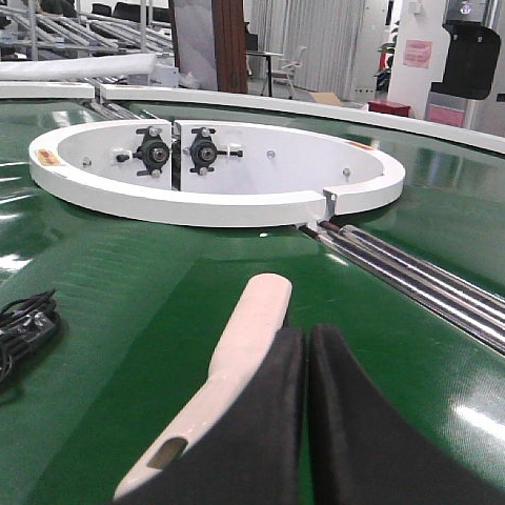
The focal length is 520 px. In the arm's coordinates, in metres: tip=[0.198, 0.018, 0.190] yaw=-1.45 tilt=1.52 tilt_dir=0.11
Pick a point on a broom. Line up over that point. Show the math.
Broom: at (248, 327)
Going straight down, the gripper lands: below the image
Gap right in the image ≈ -0.023 m
Gap up in the image ≈ 0.203 m
Image right, in the arm's axes = (cos(yaw), sin(yaw)) = (cos(-1.45), sin(-1.45)) = (0.121, -0.993)
Image up, in the arm's axes = (-sin(yaw), cos(yaw)) = (0.993, 0.121)
Move = gap right · image right + gap up · image up = -0.023 · (0.121, -0.993) + 0.203 · (0.993, 0.121) = (0.199, 0.047) m
Goal = tip + move = (0.198, 0.018) + (0.199, 0.047) = (0.397, 0.065) m
Distance to move = √(0.199² + 0.047²) = 0.204 m
Lined up before the move (within 0.02 m)? 0.204 ≥ 0.02, so no
